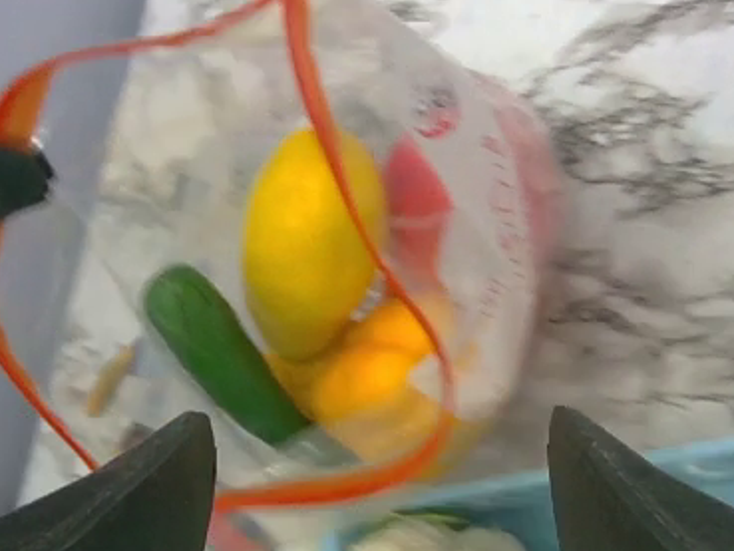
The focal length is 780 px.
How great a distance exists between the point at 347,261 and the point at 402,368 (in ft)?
0.145

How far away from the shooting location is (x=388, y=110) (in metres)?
0.256

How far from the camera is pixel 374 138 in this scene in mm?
255

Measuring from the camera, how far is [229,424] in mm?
302

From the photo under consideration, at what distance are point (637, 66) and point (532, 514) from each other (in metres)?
0.233

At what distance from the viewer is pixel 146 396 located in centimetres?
54.5

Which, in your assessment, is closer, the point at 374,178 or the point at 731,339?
the point at 374,178

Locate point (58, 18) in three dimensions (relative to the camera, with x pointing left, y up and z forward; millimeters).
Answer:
(273, 227, 721)

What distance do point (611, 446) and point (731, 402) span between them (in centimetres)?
25.0

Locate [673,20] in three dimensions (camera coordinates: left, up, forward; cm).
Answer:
(-15.6, 12.9, 39.6)

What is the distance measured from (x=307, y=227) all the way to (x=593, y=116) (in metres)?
0.205

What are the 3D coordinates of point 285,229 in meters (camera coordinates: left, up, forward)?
(0.028, 0.016, 0.280)

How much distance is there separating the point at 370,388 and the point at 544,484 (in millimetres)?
80

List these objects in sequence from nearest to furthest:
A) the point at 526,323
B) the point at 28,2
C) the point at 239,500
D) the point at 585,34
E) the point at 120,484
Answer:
the point at 120,484 < the point at 239,500 < the point at 526,323 < the point at 585,34 < the point at 28,2

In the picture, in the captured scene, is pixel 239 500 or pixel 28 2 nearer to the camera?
pixel 239 500

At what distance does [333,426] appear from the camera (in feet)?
0.938

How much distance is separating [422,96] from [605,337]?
0.576 feet

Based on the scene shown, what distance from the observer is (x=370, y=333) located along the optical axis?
30.7cm

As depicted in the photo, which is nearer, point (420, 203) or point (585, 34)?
point (420, 203)

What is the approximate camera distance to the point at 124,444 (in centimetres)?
59.0

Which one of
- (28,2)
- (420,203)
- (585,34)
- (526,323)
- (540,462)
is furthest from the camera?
(28,2)

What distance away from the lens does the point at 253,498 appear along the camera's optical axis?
0.769ft

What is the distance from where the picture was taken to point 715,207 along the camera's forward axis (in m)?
0.359
